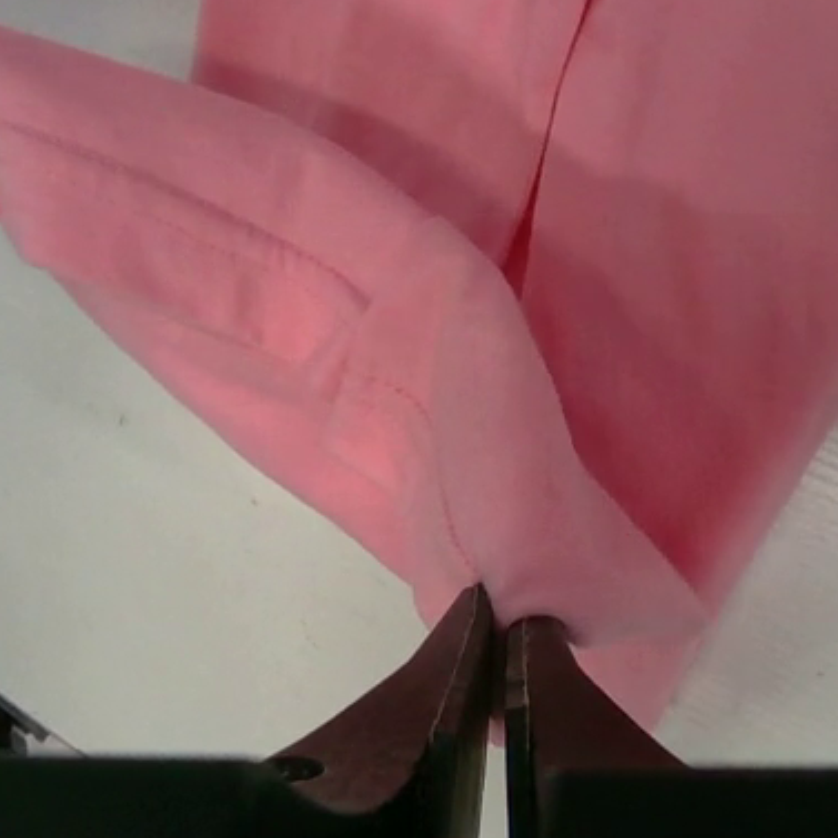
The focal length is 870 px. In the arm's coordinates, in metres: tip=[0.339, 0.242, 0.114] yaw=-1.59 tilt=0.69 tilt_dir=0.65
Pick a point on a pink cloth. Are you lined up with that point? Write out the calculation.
Pink cloth: at (527, 258)
Where the gripper would land if lowered vertically: (669, 473)
Offset right in the image ~ -0.041 m
Offset up in the image ~ 0.050 m
Image right, in the arm's axes = (cos(yaw), sin(yaw)) = (cos(-1.59), sin(-1.59)) = (-0.019, -1.000)
Image up, in the arm's axes = (-sin(yaw), cos(yaw)) = (1.000, -0.019)
Move = offset right * image right + offset up * image up = -0.041 * (-0.019, -1.000) + 0.050 * (1.000, -0.019) = (0.051, 0.040) m
New position = tip + move = (0.339, 0.242) + (0.051, 0.040) = (0.390, 0.282) m
Distance to move = sqrt(0.051**2 + 0.040**2) = 0.065 m
Lined up (within 0.02 m)? 0.065 >= 0.02, so no
